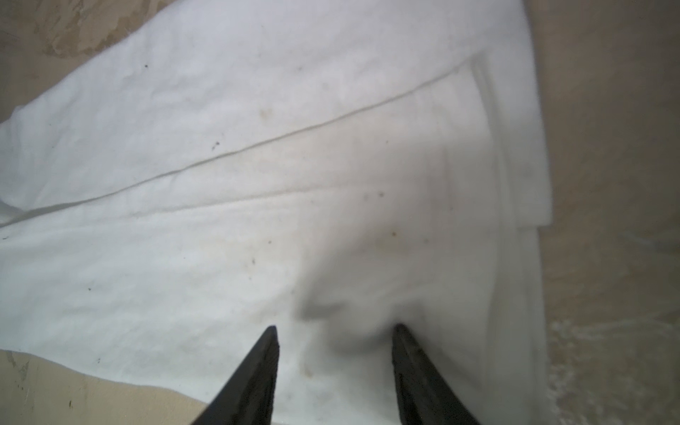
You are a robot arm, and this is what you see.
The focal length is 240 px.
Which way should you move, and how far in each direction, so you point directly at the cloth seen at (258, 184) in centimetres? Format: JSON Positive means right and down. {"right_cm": -3.8, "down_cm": -4.4}
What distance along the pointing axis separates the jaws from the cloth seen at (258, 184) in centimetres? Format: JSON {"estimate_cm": 5.2}
